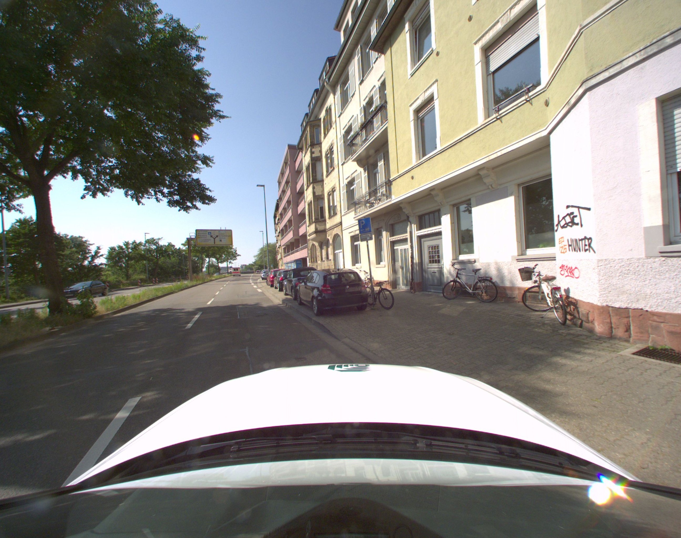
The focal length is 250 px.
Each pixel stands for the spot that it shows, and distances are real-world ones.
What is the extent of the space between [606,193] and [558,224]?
1.40m

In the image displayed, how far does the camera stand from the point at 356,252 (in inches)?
696

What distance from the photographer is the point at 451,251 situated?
9.50 m

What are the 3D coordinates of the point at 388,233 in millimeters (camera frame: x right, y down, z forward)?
(2270, -1775, 13368)

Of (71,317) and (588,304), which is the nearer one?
(588,304)

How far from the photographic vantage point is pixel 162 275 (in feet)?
213

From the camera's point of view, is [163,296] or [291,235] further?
[291,235]

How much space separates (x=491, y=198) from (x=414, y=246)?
3.95 metres

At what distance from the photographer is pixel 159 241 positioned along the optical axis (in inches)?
2336

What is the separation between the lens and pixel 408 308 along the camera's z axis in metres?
7.94

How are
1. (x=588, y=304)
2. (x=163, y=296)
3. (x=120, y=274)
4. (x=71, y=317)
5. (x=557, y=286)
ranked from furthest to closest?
(x=120, y=274), (x=163, y=296), (x=71, y=317), (x=557, y=286), (x=588, y=304)

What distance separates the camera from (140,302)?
13.9 metres

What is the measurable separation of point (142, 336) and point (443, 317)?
760 centimetres

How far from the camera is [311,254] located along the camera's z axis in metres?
27.8

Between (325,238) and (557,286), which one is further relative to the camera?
(325,238)

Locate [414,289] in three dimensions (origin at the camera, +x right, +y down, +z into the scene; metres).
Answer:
(3.11, 0.98, 11.50)

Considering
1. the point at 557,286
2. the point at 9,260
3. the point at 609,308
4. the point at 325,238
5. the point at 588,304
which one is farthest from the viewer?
the point at 9,260

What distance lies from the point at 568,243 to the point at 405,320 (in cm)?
371

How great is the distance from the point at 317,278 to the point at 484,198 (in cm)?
583

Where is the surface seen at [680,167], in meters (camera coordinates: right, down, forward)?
(4.58, -1.35, 3.48)

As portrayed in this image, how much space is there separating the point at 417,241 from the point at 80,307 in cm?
1306

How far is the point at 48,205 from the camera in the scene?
29.8 feet

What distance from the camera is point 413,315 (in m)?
7.00
